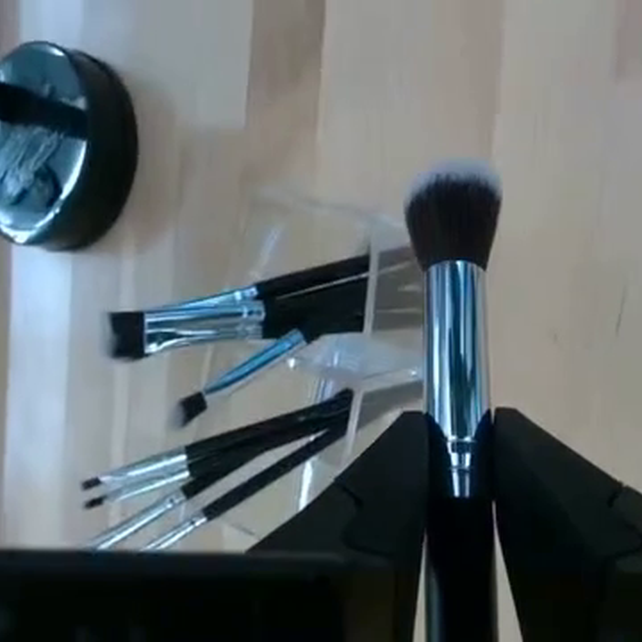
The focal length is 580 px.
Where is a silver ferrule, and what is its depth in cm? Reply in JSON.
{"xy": [457, 400], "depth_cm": 9.4}
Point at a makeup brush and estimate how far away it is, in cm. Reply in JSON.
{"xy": [453, 197], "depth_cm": 10.4}
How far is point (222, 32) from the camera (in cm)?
31.5
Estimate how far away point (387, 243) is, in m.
0.271
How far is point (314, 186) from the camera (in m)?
0.290
